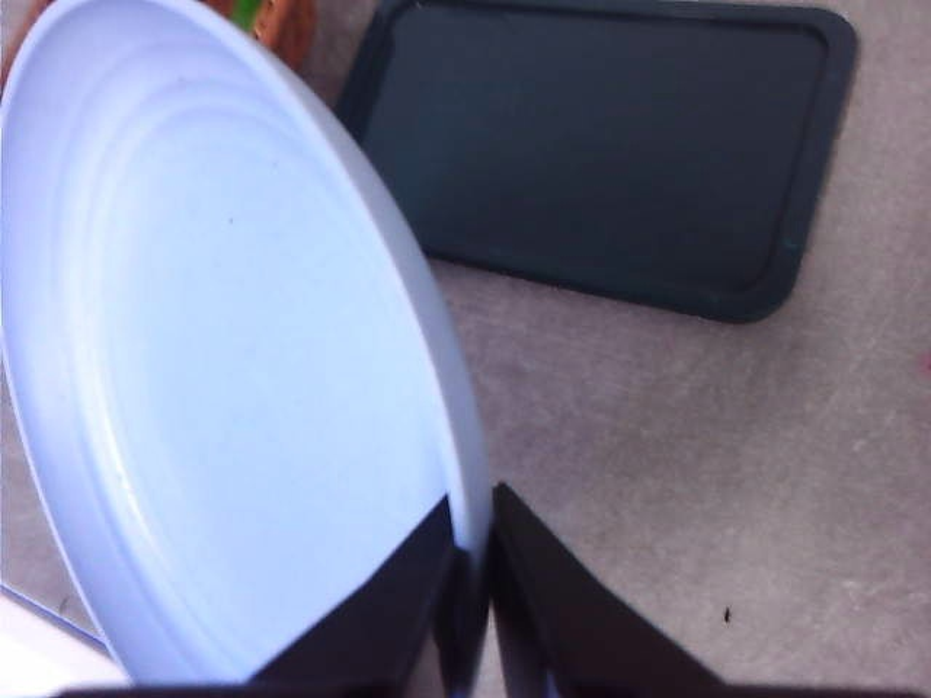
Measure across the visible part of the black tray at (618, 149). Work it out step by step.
Physical size ≈ 26.8 cm
Edge pixels: (351, 75), (822, 175)
Size in the image = √((822 − 351)² + (175 − 75)²) = 481 px
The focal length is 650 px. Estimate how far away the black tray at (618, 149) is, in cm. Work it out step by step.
Distance from the camera = focal length × physical size / size in the image = 650 × 26.8 / 481 = 36.2 cm
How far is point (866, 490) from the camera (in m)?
0.268
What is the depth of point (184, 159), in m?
0.158
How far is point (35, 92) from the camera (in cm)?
16.4
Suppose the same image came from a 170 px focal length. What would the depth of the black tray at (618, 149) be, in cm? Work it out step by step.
Distance from the camera = focal length × physical size / size in the image = 170 × 26.8 / 481 = 9.5 cm
